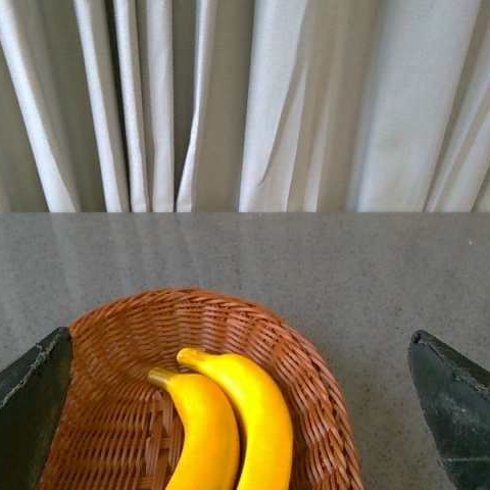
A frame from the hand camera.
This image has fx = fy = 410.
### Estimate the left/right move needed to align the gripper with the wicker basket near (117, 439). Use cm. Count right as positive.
-7.8

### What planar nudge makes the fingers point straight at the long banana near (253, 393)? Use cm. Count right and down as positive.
[2.5, 16.6]

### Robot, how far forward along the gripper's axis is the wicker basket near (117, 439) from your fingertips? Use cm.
12.2

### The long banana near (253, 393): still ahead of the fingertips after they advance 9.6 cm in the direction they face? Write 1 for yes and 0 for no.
1

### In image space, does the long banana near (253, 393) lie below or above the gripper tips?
below

